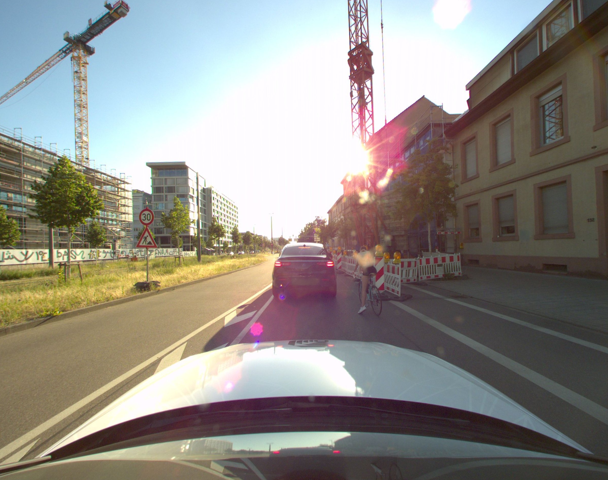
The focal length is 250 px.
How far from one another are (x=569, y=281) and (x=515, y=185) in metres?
5.05

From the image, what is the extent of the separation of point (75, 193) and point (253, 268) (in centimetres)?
1134

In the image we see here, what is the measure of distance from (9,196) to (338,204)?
58029 millimetres

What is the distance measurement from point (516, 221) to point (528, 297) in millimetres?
6362

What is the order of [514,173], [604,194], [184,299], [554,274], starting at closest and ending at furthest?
[184,299] → [604,194] → [554,274] → [514,173]

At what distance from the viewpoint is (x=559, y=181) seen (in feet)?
31.4

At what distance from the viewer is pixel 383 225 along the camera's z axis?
15.7m

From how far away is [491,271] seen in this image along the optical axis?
11784 mm

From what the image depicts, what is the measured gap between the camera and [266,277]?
511 inches

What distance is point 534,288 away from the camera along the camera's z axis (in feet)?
25.4

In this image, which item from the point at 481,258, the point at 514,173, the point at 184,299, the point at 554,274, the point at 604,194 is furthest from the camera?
the point at 481,258

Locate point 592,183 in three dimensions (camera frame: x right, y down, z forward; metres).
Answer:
(9.89, -1.92, 8.48)

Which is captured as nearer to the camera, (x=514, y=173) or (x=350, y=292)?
(x=350, y=292)

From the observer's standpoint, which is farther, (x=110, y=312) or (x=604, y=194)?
(x=604, y=194)

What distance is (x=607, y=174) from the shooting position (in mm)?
8241

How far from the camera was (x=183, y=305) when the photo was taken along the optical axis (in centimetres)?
662

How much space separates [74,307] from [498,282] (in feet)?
43.3

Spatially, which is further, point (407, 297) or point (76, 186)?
point (76, 186)

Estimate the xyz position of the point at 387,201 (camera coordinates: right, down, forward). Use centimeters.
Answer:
(565, -256, 1688)

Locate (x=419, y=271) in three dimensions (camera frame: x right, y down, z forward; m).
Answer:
(5.29, 1.46, 11.31)

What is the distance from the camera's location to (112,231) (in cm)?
6102

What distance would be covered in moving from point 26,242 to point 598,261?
63772 mm

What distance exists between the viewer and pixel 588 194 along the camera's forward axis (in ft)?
28.3
